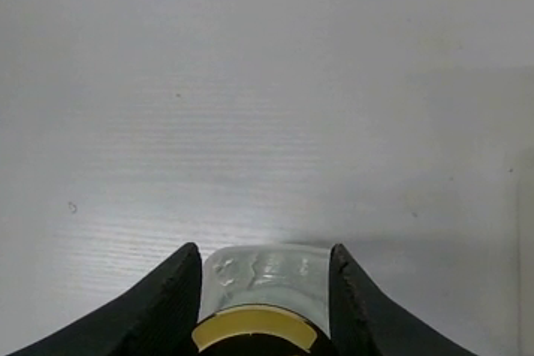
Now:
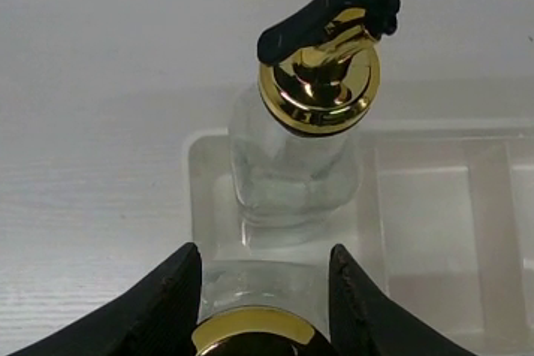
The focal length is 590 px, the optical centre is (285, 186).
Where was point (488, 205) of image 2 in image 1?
out of view
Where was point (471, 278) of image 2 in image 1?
out of view
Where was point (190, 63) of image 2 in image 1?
[497, 36]
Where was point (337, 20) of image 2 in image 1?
moved
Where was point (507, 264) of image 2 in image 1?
out of view
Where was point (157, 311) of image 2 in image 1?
on the gripper
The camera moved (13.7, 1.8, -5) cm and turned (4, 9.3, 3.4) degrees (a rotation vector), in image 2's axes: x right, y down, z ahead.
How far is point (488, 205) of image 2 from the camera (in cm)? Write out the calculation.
Match in image 1: out of view, so can't triangulate
Depth by eye ≈ 42.9 cm
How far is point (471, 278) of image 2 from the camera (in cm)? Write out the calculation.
Match in image 1: out of view, so can't triangulate
Depth by eye ≈ 42.4 cm
